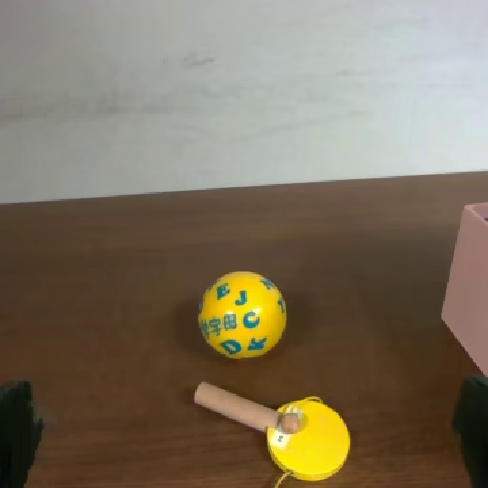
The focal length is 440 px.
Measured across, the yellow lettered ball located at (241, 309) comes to 6.4 cm.
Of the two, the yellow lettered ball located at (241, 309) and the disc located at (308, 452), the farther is the yellow lettered ball.
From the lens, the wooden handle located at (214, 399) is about 28.7 cm away.
